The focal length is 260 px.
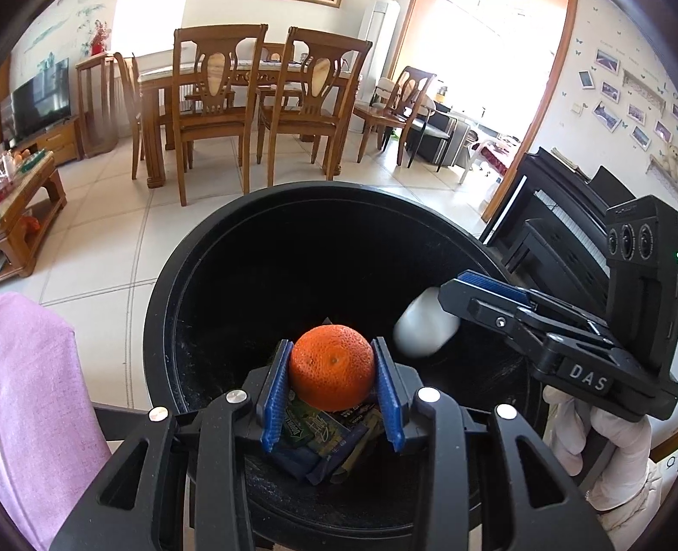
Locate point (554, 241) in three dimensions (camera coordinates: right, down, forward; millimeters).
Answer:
(1090, -181, 1005)

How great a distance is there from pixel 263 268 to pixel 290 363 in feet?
0.440

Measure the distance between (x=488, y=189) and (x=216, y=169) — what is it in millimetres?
2907

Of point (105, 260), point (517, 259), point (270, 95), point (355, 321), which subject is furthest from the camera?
point (270, 95)

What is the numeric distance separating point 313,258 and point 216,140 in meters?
2.343

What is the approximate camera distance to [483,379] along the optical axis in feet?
0.657

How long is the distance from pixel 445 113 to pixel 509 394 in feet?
8.748

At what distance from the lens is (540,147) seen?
1082 millimetres

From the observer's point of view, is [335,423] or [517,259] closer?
[335,423]

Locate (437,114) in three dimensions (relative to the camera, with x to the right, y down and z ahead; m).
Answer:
(0.990, -1.598, 2.161)

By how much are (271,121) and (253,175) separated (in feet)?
1.572

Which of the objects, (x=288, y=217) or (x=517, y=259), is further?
(x=517, y=259)

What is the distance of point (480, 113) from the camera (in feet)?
9.733

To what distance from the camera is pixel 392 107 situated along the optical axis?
2.254 m

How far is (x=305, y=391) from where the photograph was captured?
10.1cm

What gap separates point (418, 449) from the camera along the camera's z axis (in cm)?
6.2

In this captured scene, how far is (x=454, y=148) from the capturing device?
2.561 m

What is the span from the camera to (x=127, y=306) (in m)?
0.820

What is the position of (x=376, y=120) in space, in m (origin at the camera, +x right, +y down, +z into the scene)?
(0.325, -1.325, 1.991)

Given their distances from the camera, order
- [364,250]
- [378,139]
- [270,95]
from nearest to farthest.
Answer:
[364,250] < [270,95] < [378,139]

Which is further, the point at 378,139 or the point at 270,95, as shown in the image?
the point at 378,139

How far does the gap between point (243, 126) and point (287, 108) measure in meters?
0.295

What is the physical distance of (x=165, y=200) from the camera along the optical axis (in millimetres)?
1303
